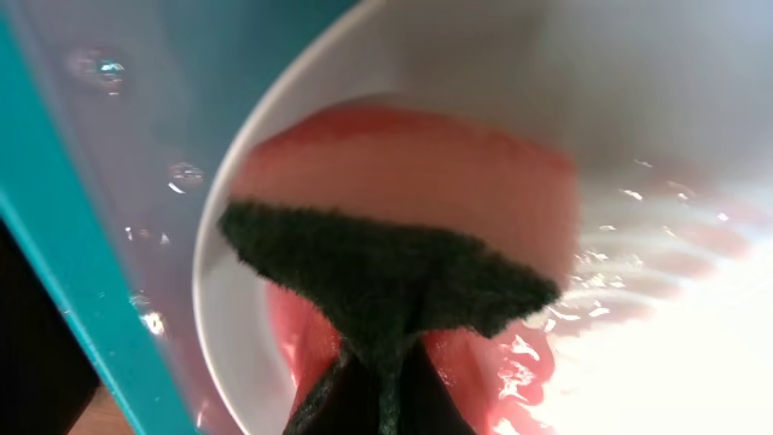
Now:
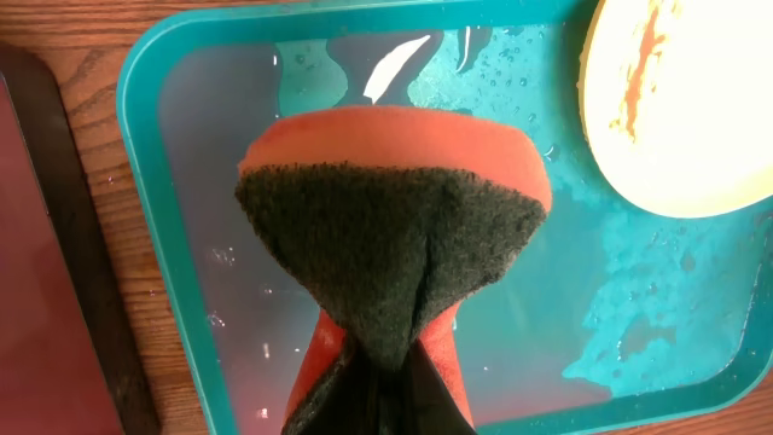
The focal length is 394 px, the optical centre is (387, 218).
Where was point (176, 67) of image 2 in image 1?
out of view
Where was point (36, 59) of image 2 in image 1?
out of view
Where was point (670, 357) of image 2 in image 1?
out of view
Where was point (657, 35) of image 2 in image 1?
out of view
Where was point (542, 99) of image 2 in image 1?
out of view
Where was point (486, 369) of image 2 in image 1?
out of view
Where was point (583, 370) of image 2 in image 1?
out of view
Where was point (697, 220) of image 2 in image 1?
out of view
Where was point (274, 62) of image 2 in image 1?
out of view
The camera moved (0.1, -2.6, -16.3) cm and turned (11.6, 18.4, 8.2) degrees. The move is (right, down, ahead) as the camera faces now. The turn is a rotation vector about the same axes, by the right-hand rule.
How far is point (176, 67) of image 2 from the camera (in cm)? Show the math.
Match in image 1: out of view, so can't triangulate
Estimated depth: about 19.5 cm
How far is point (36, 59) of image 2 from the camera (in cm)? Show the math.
Match in image 1: out of view, so can't triangulate
Estimated depth: about 18.6 cm
